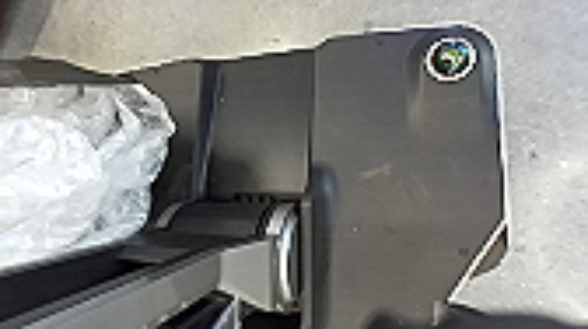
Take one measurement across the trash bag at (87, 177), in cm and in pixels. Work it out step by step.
Actual size ≈ 15.2 cm
Edges: (87, 89), (87, 246)
Size in pixels = 246 - 89 = 157 px
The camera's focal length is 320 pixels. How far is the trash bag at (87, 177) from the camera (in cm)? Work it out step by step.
Distance = focal length · actual size / size in pixels = 320 · 15.2 / 157 = 31.0 cm
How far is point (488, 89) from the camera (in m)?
0.37
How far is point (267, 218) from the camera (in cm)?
34.8
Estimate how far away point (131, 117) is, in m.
0.34
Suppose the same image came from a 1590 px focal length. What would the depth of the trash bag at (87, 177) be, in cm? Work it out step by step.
Distance = focal length · actual size / size in pixels = 1590 · 15.2 / 157 = 153.9 cm
